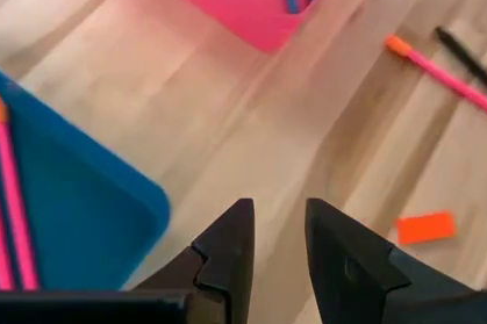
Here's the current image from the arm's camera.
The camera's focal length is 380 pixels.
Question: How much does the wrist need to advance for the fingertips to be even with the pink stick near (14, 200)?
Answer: Approx. 14.2 centimeters

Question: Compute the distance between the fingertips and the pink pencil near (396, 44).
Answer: Approx. 29.9 centimeters

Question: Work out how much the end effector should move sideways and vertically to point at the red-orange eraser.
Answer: Right: 13.7 centimeters and down: 11.2 centimeters

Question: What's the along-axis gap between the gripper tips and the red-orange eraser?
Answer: Approx. 17.8 centimeters

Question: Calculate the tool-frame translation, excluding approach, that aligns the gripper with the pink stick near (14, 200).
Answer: Left: 18.0 centimeters and down: 6.8 centimeters

